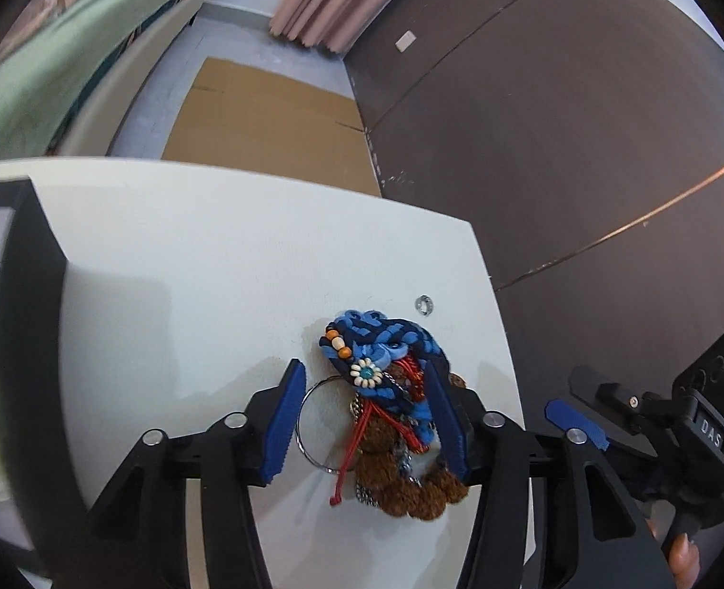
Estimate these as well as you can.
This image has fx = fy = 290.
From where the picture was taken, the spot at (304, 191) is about 17.5 cm away.
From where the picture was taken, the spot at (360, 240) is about 18.8 cm away.
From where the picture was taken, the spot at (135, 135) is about 51.0 cm away.
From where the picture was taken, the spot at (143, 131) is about 52.6 cm away.
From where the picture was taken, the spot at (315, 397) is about 13.7 cm away.
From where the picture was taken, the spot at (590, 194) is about 43.3 cm away.
